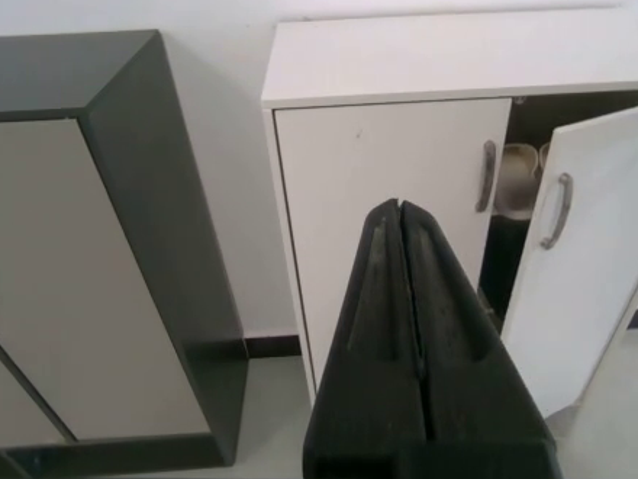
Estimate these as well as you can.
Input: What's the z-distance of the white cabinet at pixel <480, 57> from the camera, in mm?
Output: 598 mm
